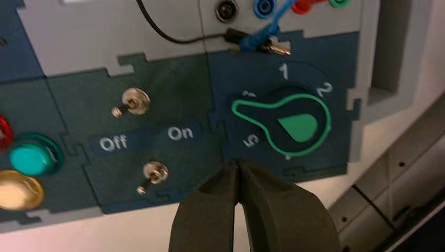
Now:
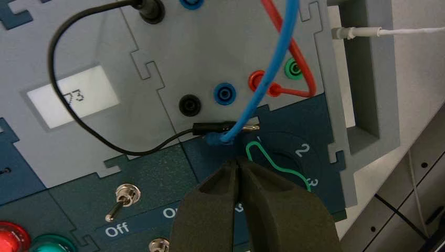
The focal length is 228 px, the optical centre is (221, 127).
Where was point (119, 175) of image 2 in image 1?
[132, 77]
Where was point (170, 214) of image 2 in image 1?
[176, 135]
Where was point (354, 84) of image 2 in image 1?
[381, 38]
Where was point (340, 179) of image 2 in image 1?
[351, 130]
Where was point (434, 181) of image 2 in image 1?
[407, 181]
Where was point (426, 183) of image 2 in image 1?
[400, 182]
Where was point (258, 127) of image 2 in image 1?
[288, 53]
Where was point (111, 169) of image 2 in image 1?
[124, 68]
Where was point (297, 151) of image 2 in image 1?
[318, 90]
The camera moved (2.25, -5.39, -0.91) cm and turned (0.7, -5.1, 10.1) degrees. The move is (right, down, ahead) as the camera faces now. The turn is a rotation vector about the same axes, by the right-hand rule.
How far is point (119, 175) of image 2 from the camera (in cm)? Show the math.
Match in image 1: (132, 77)
Lens distortion: small
Corrected for the turn = (132, 77) rotated by (-0.7, 5.1, -10.1) degrees = (148, 95)
Parallax in y = 95 - 175 = -80 px
Pixels from centre = 95 - 127 = -32 px
Depth = (focal length * move down - pixels from centre * move ahead) / parallax = (228 * (-5.39) - (-32) * (-0.91)) / (-80) = (-1228.92 - 29.12) / (-80) = -1258.04 / (-80) = 15.7 cm
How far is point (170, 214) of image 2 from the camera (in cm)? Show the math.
Match in image 1: (176, 135)
Lens distortion: small
Corrected for the turn = (176, 135) rotated by (-0.7, 5.1, -10.1) degrees = (199, 144)
Parallax in y = 144 - 214 = -70 px
Pixels from centre = 144 - 127 = 17 px
Depth = (focal length * move down - pixels from centre * move ahead) / parallax = (228 * (-5.39) - 17 * (-0.91)) / (-70) = (-1228.92 - (-15.47)) / (-70) = -1213.45 / (-70) = 17.3 cm
